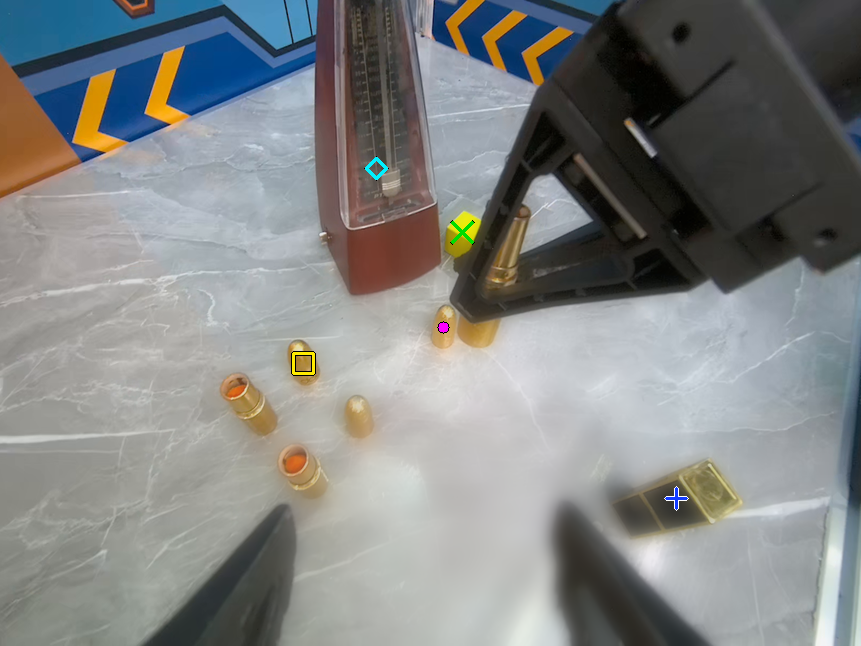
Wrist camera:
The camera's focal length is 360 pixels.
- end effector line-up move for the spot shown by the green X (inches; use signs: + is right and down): 1.3, -0.1
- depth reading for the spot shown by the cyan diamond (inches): 10.3
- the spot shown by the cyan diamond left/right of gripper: left
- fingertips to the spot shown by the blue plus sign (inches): 6.5
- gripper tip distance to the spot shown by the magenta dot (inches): 7.5
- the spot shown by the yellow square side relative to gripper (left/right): left
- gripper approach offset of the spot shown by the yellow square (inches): 6.0
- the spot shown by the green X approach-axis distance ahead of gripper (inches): 10.5
